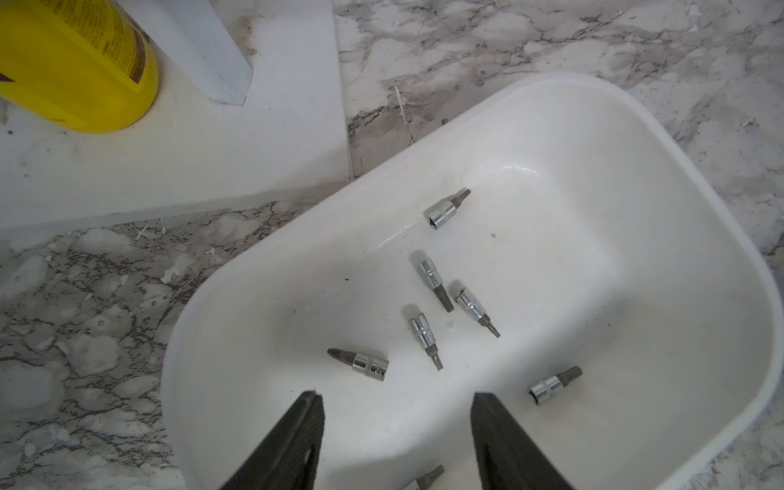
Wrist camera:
can u tell if the yellow container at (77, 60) is left or right of gripper
Answer: Left.
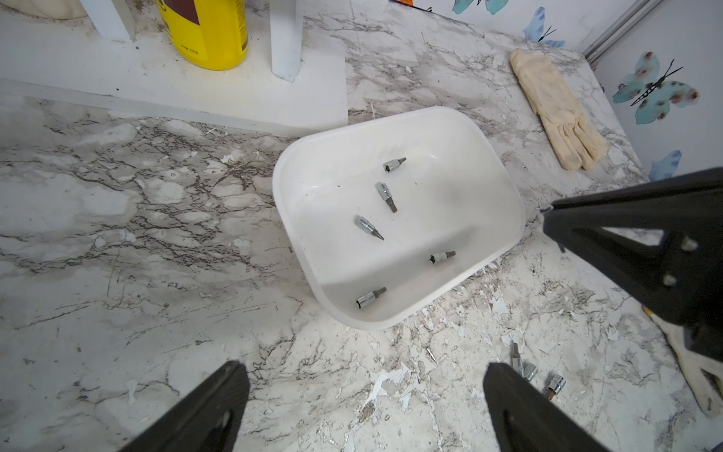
can u tell if the yellow container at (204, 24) is left or right of gripper
Answer: Left.
